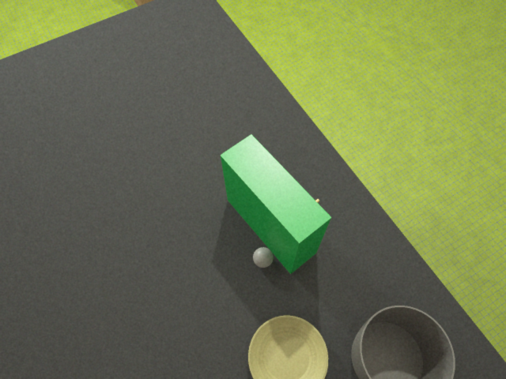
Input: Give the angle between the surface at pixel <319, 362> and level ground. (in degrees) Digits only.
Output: 38
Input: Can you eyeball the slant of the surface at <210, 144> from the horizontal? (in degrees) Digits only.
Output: 0
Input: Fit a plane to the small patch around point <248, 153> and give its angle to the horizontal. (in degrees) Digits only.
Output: 0
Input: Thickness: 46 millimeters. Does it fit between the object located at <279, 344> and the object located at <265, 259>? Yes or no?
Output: yes
